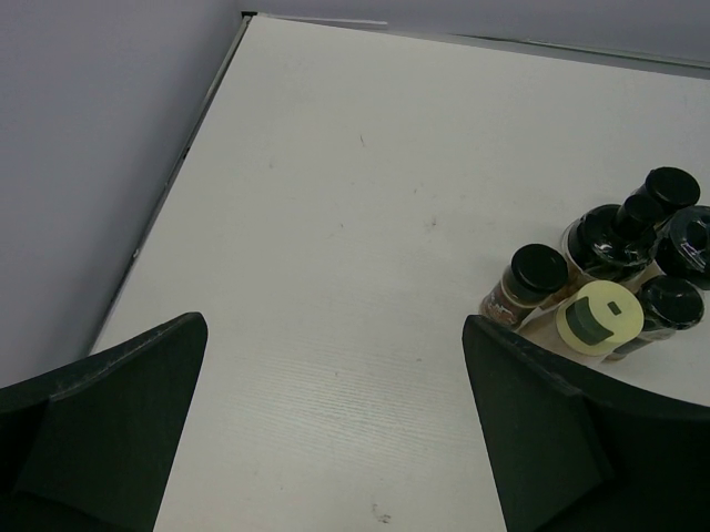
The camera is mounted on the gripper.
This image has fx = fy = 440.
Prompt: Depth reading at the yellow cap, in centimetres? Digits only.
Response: 29.1

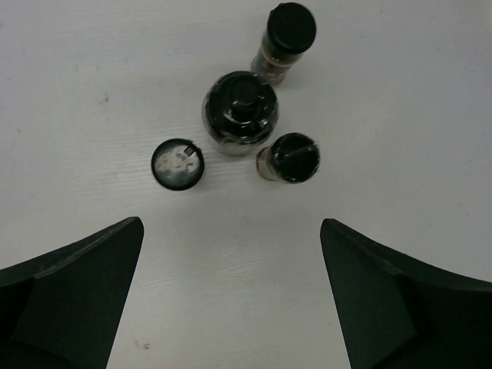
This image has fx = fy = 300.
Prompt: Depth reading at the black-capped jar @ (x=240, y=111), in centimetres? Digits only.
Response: 21.0

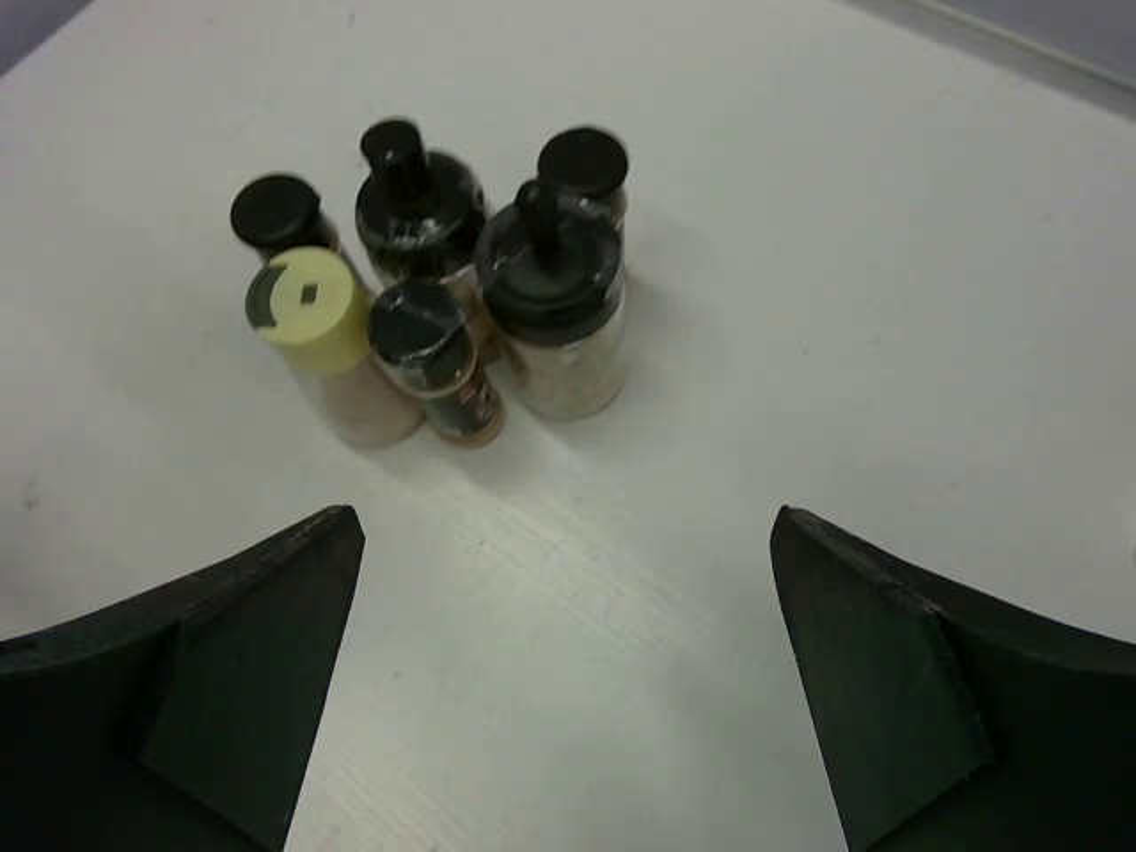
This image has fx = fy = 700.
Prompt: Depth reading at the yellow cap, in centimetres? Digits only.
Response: 28.9

